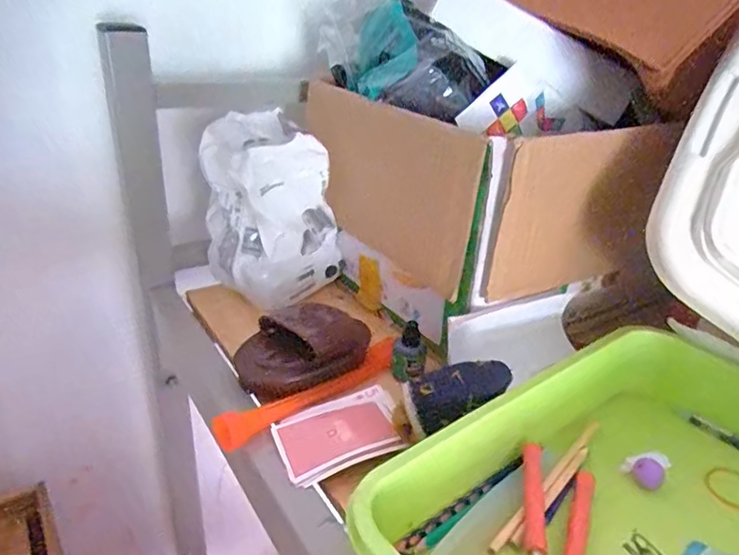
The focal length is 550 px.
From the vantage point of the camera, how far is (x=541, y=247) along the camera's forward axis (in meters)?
0.481

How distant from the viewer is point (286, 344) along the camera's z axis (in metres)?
0.499

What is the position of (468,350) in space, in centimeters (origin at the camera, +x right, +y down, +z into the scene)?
(9.0, 6.6, 50.2)

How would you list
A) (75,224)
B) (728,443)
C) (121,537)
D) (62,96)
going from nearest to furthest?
(728,443) < (62,96) < (75,224) < (121,537)

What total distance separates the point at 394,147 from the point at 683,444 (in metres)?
0.363

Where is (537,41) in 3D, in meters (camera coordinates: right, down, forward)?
(0.162, -0.228, 0.534)

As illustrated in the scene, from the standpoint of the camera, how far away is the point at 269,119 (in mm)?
621

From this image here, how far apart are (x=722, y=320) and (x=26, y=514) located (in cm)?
78.6

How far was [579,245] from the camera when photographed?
0.503 metres

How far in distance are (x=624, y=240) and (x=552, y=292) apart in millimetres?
92

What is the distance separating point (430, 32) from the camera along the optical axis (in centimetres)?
50.2

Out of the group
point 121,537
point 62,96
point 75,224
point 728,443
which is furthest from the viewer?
point 121,537

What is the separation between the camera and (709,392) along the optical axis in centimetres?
48.4

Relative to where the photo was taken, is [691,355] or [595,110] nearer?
[691,355]

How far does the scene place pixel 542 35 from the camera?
0.534 meters

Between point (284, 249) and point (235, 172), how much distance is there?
99mm

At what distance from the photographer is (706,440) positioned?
469 millimetres

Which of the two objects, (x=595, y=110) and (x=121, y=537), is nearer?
(x=595, y=110)

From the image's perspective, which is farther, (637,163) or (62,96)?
(62,96)

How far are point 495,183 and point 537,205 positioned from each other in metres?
0.043

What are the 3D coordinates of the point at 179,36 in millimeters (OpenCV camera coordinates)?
(-218, -276, 636)

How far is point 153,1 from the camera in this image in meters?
0.518

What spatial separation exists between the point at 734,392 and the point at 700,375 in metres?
0.028
